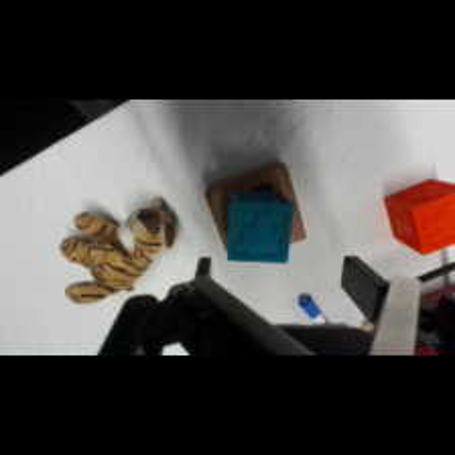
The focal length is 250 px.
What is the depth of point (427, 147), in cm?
26.9
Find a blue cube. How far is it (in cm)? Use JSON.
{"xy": [261, 228], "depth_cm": 21.6}
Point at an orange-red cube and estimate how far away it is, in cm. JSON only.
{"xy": [425, 214], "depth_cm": 24.8}
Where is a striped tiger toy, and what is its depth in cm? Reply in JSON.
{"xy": [114, 252], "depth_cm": 26.1}
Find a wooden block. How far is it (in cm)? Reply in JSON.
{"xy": [297, 226], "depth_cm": 26.6}
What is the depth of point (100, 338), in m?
0.36
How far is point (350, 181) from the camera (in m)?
0.28
